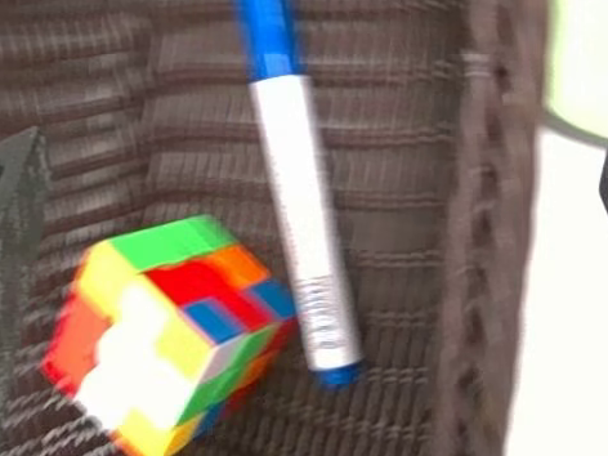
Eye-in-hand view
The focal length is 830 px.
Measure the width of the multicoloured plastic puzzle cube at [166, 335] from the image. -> Approx. 0.083 m
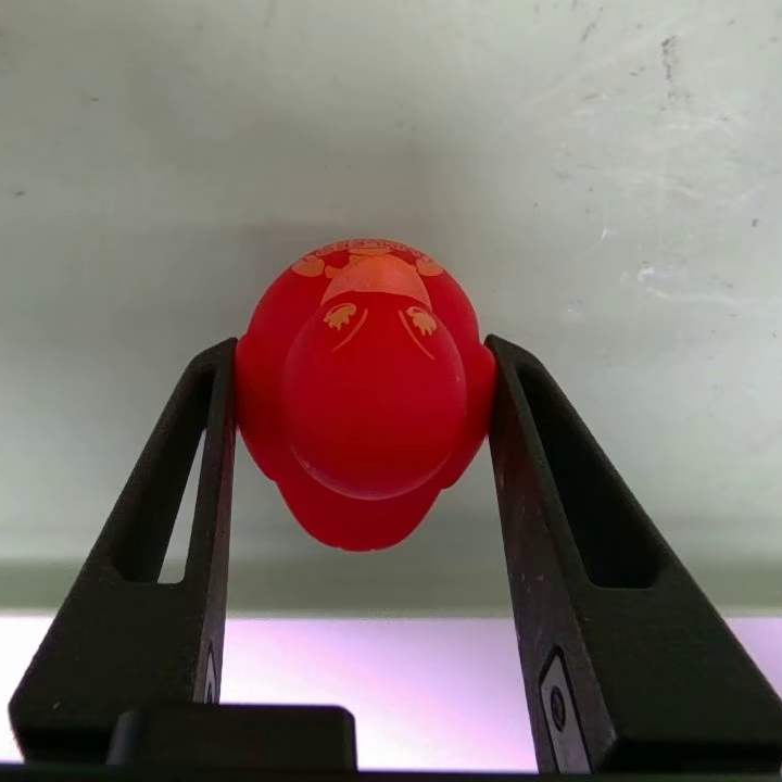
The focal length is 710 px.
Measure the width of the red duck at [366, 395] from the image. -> Approx. 0.048 m
